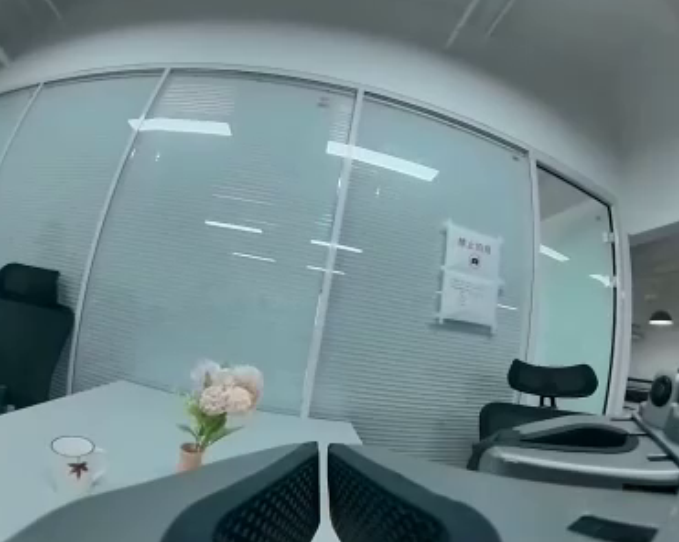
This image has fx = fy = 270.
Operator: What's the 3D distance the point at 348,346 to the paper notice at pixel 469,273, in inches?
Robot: Around 27.3 in, point to point.
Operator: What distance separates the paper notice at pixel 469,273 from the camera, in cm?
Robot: Roughly 129.0 cm.
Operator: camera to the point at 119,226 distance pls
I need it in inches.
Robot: Roughly 42.5 in.
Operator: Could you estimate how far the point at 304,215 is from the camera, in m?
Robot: The camera is 1.219 m from the point at 304,215.
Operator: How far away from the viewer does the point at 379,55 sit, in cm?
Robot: It's about 149.4 cm away.
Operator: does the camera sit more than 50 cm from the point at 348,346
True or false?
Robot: true
